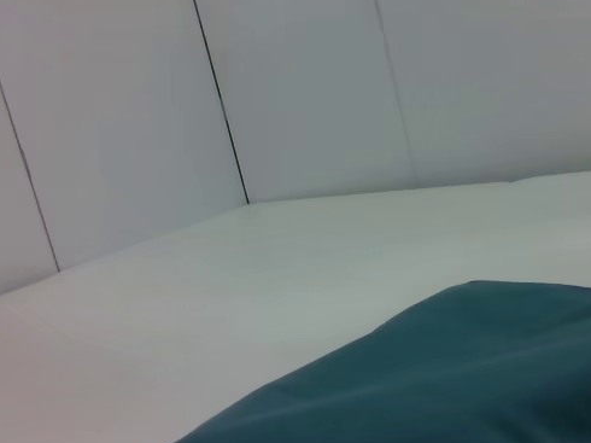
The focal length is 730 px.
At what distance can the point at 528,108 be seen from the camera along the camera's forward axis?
951 mm

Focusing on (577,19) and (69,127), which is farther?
(69,127)

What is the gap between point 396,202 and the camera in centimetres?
103.3

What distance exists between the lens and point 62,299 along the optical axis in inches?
36.98

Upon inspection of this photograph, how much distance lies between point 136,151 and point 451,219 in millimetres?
615

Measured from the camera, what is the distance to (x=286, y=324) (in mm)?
599

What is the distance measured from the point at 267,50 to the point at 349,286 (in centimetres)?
68.9

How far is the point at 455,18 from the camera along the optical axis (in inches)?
38.93

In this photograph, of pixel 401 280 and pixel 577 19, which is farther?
pixel 577 19

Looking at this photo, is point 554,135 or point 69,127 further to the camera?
point 69,127

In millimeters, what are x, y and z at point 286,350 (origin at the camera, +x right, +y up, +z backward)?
(-7, -94, -534)

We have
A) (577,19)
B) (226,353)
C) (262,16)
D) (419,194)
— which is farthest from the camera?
(262,16)

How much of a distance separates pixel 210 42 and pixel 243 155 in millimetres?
211

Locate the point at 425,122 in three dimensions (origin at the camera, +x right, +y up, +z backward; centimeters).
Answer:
(19.0, 14.5, -107.3)

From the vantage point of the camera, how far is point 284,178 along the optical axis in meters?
1.306

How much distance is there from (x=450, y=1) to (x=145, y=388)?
2.263 feet

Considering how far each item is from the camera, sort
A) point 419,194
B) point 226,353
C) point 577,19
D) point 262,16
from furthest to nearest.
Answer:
1. point 262,16
2. point 419,194
3. point 577,19
4. point 226,353

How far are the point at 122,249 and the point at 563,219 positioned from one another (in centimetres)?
74.4

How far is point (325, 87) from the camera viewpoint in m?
1.184

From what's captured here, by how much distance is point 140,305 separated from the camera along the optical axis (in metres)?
0.799

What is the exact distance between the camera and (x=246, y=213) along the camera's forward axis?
127.6 centimetres

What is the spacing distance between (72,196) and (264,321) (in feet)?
2.115

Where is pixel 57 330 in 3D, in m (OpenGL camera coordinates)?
(-0.252, -0.115, -0.787)
